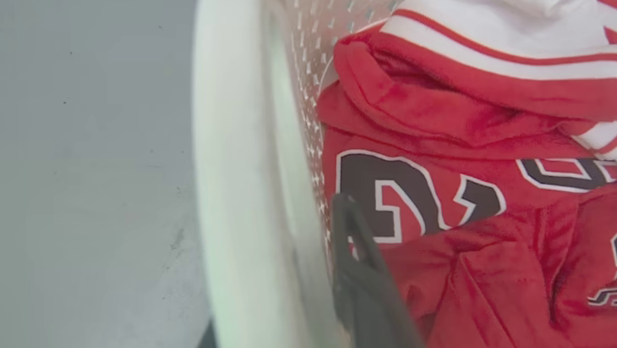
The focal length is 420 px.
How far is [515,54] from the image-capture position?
197 millimetres

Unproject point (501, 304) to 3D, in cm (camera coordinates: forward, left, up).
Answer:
(19.0, -9.0, -6.1)

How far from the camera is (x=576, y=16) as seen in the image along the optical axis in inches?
7.55

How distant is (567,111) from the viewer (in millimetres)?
195

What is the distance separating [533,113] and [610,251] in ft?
0.244

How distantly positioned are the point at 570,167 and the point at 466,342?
0.102 metres

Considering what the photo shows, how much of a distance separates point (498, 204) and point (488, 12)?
3.74 inches

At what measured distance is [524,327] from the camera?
0.186 m

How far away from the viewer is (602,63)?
0.192 metres

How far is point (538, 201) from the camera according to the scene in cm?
20.0

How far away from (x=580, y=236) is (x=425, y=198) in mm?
79

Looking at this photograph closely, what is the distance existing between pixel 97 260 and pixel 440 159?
20.2 cm

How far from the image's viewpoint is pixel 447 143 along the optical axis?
20.4 centimetres

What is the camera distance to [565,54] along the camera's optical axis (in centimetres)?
19.5

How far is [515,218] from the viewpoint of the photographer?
0.203m

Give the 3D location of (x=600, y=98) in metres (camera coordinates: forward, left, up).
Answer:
(0.192, -0.139, 0.036)

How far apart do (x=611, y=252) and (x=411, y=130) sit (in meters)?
0.111

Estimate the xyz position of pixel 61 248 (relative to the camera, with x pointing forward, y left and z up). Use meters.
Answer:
(0.246, 0.145, -0.044)
